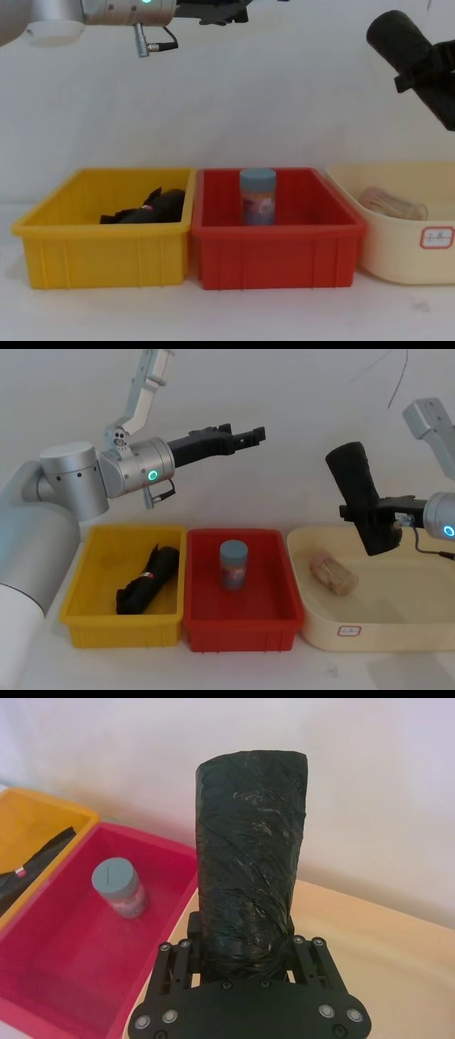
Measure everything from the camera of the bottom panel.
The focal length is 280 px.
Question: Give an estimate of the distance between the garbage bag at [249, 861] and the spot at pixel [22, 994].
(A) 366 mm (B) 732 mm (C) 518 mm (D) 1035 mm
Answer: A

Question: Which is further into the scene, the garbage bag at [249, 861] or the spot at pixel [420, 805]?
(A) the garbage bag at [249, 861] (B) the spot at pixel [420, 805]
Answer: B

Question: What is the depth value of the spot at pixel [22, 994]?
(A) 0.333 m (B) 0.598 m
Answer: A

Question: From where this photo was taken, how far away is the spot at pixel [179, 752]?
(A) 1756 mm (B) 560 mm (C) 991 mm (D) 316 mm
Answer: D

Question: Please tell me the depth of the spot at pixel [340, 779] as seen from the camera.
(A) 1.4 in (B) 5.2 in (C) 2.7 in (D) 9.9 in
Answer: D

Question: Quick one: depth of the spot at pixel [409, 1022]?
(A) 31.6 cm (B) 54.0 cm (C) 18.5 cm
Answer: A

